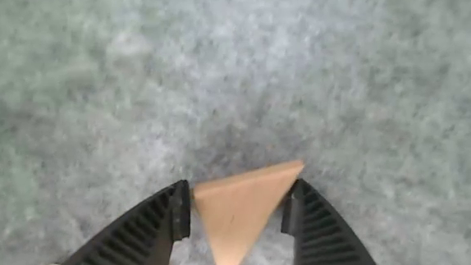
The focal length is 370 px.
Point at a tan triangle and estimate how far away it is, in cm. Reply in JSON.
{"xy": [237, 212], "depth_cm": 11.6}
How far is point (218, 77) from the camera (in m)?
0.118
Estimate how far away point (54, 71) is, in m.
0.119
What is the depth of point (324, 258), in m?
0.091
